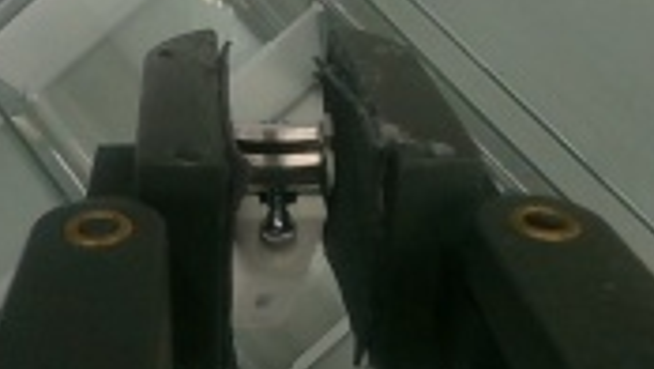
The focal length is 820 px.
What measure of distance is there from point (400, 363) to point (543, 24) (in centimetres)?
13.6

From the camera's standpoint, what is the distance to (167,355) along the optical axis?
64 millimetres

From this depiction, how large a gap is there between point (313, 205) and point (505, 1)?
0.393ft

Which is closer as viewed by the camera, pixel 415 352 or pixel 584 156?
pixel 415 352

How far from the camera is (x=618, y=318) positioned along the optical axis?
0.067 metres

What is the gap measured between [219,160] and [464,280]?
2.6 cm

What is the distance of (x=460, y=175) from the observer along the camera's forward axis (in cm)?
8.1

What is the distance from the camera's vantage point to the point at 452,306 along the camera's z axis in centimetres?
8.4

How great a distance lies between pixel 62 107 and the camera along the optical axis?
202 mm

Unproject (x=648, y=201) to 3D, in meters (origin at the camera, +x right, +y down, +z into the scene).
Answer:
(0.070, 0.003, 0.194)

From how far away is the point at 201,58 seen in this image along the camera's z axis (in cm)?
10.1

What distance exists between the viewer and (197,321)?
0.082 m

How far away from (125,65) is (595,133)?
0.374 ft

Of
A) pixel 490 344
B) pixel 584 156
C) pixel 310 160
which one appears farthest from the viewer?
pixel 584 156

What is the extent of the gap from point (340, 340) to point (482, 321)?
0.375ft

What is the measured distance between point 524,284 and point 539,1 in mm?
148

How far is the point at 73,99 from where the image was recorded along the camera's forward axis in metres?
0.203

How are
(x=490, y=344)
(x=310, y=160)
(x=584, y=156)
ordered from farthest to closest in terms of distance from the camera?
(x=584, y=156) → (x=310, y=160) → (x=490, y=344)

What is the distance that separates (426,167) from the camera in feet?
0.263

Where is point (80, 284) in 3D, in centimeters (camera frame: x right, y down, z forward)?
(-2.0, 0.8, 6.6)

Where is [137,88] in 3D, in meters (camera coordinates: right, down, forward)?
(-0.048, -0.024, 0.202)
